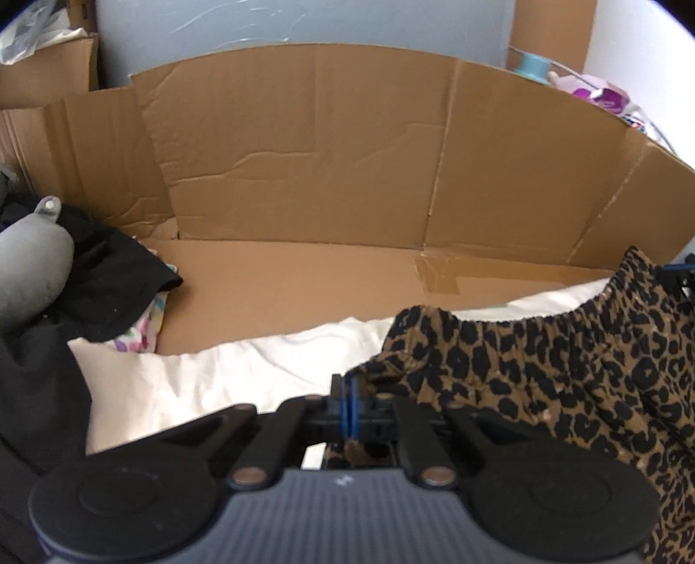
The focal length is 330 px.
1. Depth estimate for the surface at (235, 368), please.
approximately 23.0 cm
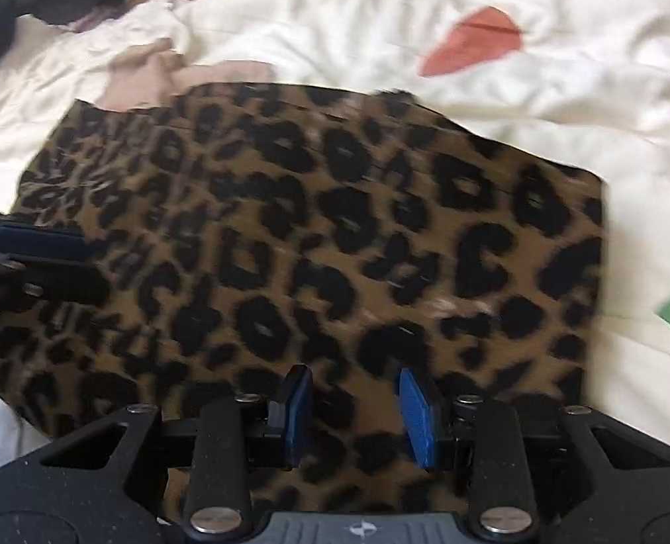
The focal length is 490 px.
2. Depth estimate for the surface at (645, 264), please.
approximately 17.7 cm
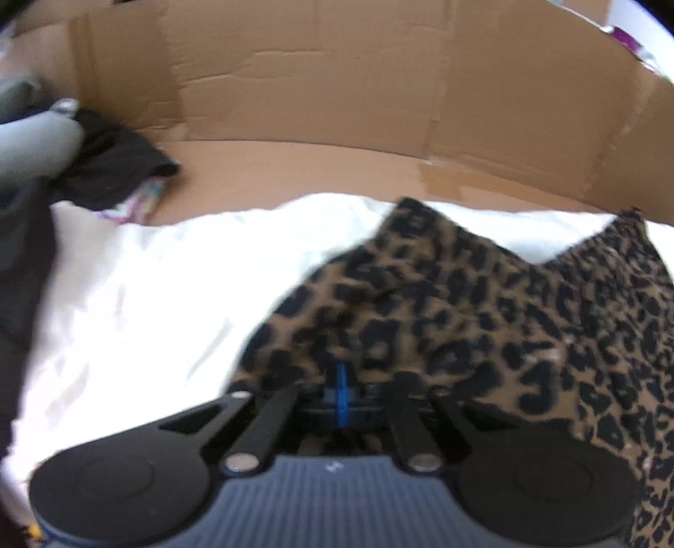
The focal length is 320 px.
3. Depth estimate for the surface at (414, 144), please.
approximately 27.7 cm
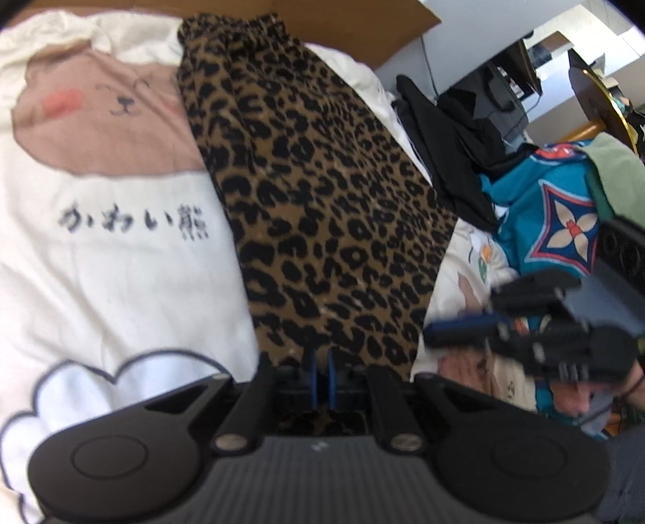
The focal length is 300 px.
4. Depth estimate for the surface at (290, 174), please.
approximately 26.0 cm
